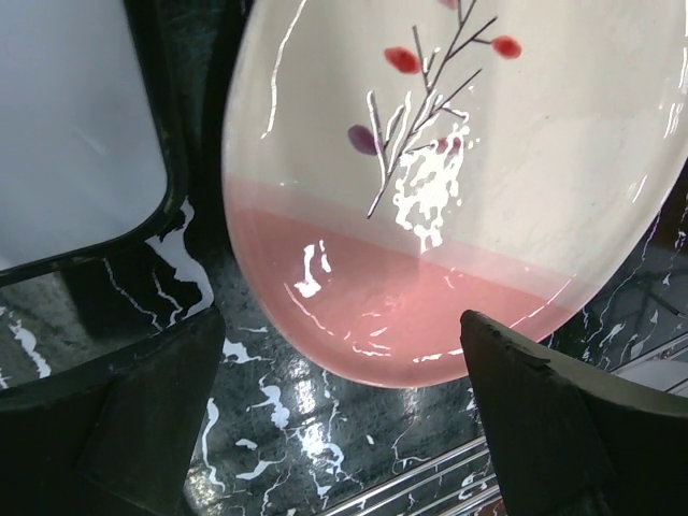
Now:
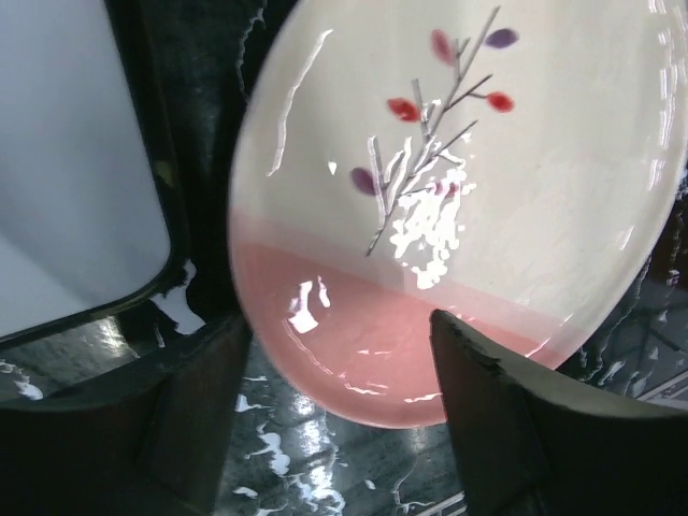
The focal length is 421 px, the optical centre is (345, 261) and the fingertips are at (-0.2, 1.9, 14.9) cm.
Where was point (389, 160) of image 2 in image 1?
[389, 116]
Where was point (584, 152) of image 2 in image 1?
[596, 99]
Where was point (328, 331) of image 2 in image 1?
[332, 295]
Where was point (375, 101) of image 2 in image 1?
[372, 52]
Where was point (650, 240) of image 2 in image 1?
[664, 192]
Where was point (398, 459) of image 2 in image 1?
[397, 415]
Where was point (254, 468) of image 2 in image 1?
[254, 420]
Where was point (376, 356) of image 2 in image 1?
[382, 318]
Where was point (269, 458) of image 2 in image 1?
[269, 410]
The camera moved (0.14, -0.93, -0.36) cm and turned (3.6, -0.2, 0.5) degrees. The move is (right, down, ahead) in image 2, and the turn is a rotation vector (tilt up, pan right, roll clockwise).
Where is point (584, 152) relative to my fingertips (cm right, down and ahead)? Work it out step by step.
In image 1: (596, 99)
Lens distortion: small
With the camera's turn undone = (596, 99) rotated by (-3.6, 0.2, -0.5) degrees = (591, 126)
Shift in y = 126 − 152 = -26 px
Pixels from centre = 126 − 261 = -135 px
Depth = (focal length × move down − pixels from centre × move ahead) / shift = (421 × (-0.93) − (-135) × (-0.36)) / (-26) = (-391.53 − 48.6) / (-26) = -440.13 / (-26) = 16.9 cm
Right of the camera ≈ 9.7 cm
Down from the camera ≈ -4.5 cm
From the fingertips = (right, down, depth) − fingertips = (9.7, -4.5, 16.9) − (-0.2, 1.9, 14.9) = (9.9, -6.4, 2.0) cm
Between the fingers? no
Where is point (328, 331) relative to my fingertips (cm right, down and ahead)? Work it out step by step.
In image 1: (332, 295)
Lens distortion: small
With the camera's turn undone = (332, 295) rotated by (-3.6, 0.2, -0.5) degrees = (334, 322)
Shift in y = 322 − 331 = -9 px, too small to triangulate
Depth ≈ 16.1 cm
Right of the camera = (x − centre x) × depth / focal length = (328 − 345) × 16.1 / 421 = -0.7 cm
Down from the camera = (y − centre y) × depth / focal length = (331 − 261) × 16.1 / 421 = 2.7 cm
From the fingertips = (right, down, depth) − fingertips = (-0.7, 2.7, 16.1) − (-0.2, 1.9, 14.9) = (-0.5, 0.8, 1.2) cm
Between the fingers? maybe
